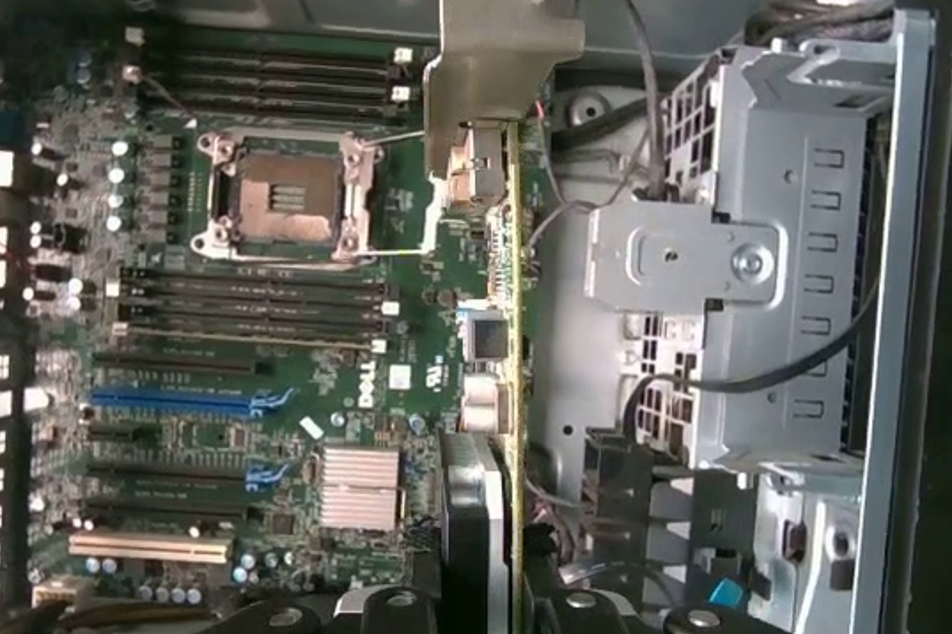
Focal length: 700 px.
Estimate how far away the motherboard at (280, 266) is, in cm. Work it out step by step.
Real span ≈ 30.7 cm
Edge pixels: (268, 34), (297, 591)
Span in pixels = √((297 − 268)² + (591 − 34)²) = 558 px
Distance from the camera = focal length × real span ÷ span in pixels = 700 × 30.7 ÷ 558 = 38.5 cm
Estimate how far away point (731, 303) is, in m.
0.316
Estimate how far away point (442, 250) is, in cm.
38.8
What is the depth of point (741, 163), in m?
0.313
